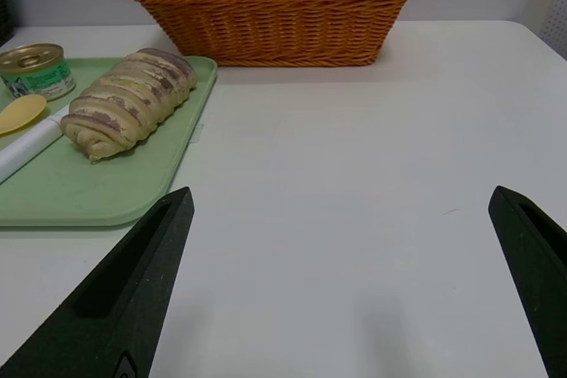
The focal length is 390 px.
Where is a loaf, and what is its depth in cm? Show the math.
Pixel: (127, 102)
Endpoints: (104, 73), (154, 130)
Span in pixels = sqrt((154 - 104)^2 + (130 - 73)^2) = 76 px
Real span ≈ 6.6 cm
Distance from the camera = focal length * real span / span in pixels = 390 * 6.6 / 76 = 33.9 cm
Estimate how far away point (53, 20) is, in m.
0.568
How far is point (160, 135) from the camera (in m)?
0.331
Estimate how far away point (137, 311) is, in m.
0.085
